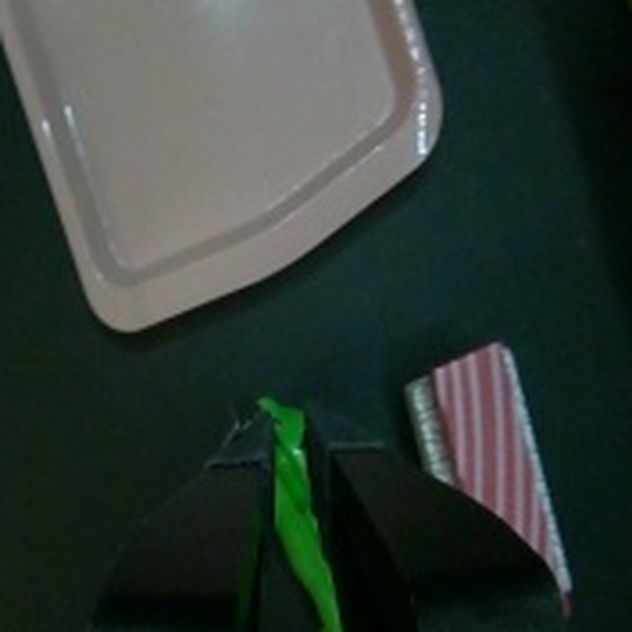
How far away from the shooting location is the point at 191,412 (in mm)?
230

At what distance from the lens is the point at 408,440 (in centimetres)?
23.1

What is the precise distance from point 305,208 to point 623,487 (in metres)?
0.15

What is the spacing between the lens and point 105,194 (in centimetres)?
23.6

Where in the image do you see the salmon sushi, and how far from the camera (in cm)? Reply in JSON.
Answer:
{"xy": [494, 458], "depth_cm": 20.4}

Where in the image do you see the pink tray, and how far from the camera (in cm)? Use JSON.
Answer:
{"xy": [219, 94], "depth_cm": 24.0}

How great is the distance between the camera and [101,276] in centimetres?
22.7

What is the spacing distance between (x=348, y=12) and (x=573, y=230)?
115 millimetres

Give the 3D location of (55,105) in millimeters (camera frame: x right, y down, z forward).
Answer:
(-112, -68, 236)

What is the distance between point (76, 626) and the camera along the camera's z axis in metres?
0.22

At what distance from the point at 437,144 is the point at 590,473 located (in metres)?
0.12

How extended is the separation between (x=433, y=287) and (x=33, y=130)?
0.575 ft

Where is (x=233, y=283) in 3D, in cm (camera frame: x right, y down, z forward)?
(-3.3, -0.9, 22.5)

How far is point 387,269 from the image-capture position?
23.7cm

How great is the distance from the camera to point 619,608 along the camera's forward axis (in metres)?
0.23

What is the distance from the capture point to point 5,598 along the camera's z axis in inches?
8.80
